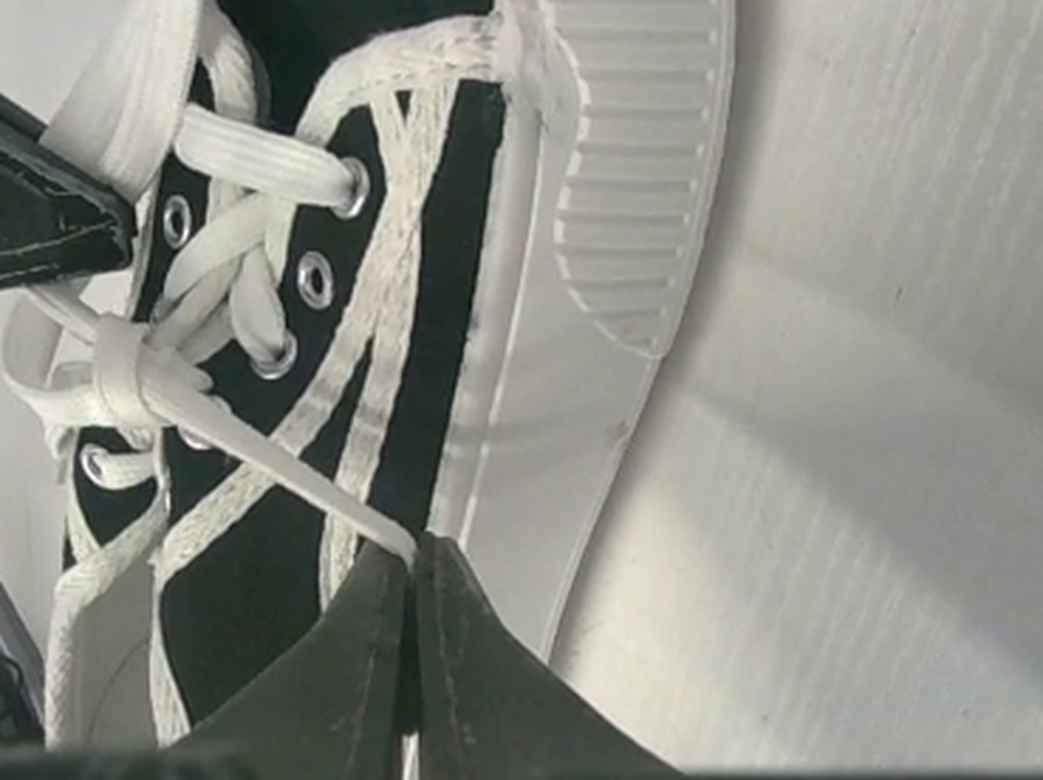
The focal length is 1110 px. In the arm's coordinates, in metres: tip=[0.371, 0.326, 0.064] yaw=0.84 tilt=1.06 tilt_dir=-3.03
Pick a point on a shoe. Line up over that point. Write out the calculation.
Shoe: at (405, 94)
Where the gripper would land: (652, 496)
Offset right in the picture ≈ -0.007 m
Offset up in the picture ≈ 0.061 m
Picture right, in the arm's axes = (cos(yaw), sin(yaw)) = (cos(0.84), sin(0.84)) = (0.667, 0.745)
Picture up, in the arm's axes = (-sin(yaw), cos(yaw)) = (-0.745, 0.667)
Move = offset right × picture right + offset up × picture up = -0.007 × (0.667, 0.745) + 0.061 × (-0.745, 0.667) = (-0.050, 0.035) m
Target = tip + move = (0.371, 0.326) + (-0.050, 0.035) = (0.321, 0.361) m
Distance to move = √((-0.050)² + 0.035²) = 0.061 m
Lined up already (within 0.02 m)? 0.061 ≥ 0.02, so no
